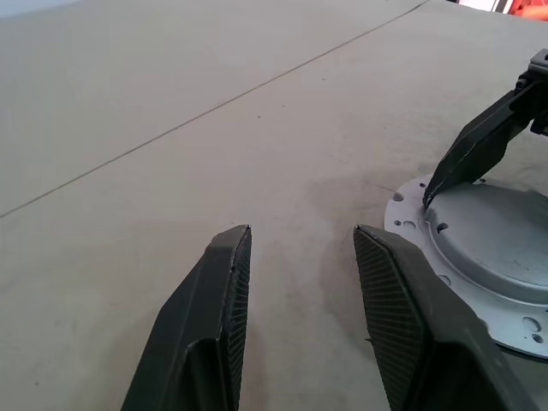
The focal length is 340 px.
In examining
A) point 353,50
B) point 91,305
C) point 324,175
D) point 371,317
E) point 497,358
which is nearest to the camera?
point 497,358

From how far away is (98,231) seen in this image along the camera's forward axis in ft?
0.58

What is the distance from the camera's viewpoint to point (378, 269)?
84 mm

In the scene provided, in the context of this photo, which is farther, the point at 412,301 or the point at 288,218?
the point at 288,218

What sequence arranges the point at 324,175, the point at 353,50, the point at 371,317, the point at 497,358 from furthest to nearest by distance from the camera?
the point at 353,50
the point at 324,175
the point at 371,317
the point at 497,358

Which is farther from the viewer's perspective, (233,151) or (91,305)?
(233,151)

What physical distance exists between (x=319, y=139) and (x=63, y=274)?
0.570ft

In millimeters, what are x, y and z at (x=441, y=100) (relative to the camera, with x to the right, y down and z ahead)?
(135, -86, 270)

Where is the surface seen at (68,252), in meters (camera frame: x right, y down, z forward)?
(-0.103, 0.023, 0.167)

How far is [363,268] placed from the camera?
0.368 ft

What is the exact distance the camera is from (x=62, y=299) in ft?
0.48

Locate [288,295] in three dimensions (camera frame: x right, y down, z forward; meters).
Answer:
(0.006, 0.039, 0.149)

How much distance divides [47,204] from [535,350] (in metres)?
0.24

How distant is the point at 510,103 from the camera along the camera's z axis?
16.5 centimetres

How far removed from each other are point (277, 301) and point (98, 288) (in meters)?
0.08

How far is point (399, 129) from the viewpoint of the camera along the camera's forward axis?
0.24 metres

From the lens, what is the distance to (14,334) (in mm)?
135

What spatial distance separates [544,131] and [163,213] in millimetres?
208

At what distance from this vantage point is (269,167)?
21.9cm

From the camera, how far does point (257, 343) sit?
0.437ft

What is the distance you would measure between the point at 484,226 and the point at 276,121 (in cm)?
16.1

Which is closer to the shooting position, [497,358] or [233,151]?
[497,358]
